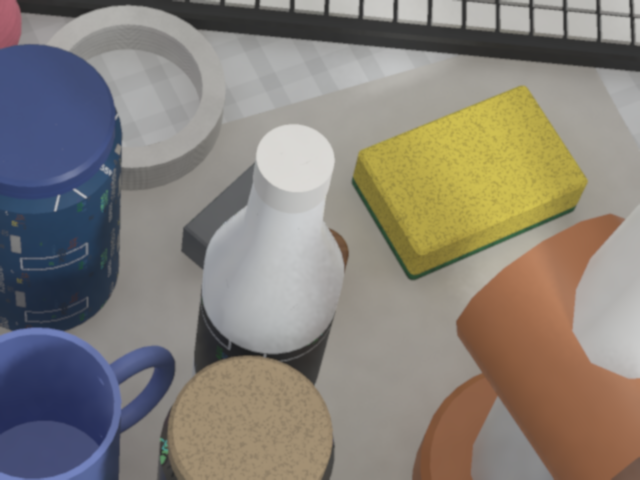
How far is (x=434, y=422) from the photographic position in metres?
0.86

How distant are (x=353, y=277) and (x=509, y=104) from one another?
125 mm

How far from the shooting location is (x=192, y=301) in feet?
2.99

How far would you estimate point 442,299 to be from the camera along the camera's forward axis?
92.8 cm

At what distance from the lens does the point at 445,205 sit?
917 millimetres

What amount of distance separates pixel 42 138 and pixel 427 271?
0.793 feet

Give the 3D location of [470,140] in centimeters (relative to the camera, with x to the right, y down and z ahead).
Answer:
(7.8, -5.2, 93.7)

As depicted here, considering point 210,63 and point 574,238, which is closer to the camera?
point 574,238

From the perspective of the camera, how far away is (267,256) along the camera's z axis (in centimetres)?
72.9

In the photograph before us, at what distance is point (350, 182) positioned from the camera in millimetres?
955

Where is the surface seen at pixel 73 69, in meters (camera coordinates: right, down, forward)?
(-0.108, -0.075, 0.790)

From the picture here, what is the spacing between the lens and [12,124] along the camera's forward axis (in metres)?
0.77

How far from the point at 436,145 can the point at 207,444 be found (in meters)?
0.27

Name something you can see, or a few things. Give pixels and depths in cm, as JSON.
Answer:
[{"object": "mug", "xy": [69, 404], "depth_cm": 84.6}, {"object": "sponge", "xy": [467, 181], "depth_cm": 92.6}]

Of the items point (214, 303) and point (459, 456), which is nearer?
point (214, 303)

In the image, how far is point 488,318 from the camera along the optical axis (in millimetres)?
728

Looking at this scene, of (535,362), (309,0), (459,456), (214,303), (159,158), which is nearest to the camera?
(535,362)

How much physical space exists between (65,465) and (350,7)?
0.986ft
